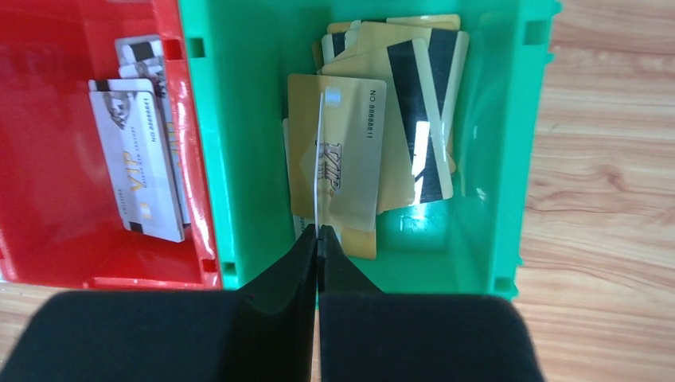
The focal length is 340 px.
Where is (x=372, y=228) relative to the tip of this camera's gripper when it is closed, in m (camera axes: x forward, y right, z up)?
(0.051, 0.028, -0.003)

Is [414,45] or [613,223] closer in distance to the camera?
[414,45]

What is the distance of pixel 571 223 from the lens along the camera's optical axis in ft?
0.65

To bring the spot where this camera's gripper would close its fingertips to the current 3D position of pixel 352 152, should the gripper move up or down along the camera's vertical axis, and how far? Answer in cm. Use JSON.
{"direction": "up", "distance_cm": 4.0}

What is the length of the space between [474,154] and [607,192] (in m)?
0.10

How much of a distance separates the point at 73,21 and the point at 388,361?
254mm

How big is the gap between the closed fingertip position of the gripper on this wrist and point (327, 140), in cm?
6.1

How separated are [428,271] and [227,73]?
151mm

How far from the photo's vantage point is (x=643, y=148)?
17.9 cm

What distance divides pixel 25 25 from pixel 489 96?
227mm

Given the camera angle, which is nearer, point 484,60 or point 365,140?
point 484,60

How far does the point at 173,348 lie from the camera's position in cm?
3.0

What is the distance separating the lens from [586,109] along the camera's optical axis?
0.581 feet

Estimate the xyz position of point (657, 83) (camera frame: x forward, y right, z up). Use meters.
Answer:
(0.169, 0.161, 0.052)

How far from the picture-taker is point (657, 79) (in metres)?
0.17

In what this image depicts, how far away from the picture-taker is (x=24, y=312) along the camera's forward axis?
300 mm

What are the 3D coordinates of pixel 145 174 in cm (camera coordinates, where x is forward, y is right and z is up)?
(21.0, -11.7, 0.9)

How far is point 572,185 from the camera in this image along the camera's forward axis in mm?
190

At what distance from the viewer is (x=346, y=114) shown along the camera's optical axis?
0.18 metres

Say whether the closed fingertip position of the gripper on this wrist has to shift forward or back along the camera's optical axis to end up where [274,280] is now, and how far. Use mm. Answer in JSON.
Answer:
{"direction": "back", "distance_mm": 63}

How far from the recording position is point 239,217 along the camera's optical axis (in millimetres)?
145

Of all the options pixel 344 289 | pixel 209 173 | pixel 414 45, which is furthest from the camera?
pixel 414 45

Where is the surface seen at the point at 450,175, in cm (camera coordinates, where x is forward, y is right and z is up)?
(18.9, 6.5, 0.7)

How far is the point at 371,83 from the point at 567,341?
20.9 cm

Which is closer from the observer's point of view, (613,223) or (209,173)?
(209,173)

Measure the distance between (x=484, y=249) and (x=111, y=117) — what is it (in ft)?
0.71

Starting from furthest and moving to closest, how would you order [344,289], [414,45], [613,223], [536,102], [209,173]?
[613,223], [414,45], [209,173], [536,102], [344,289]
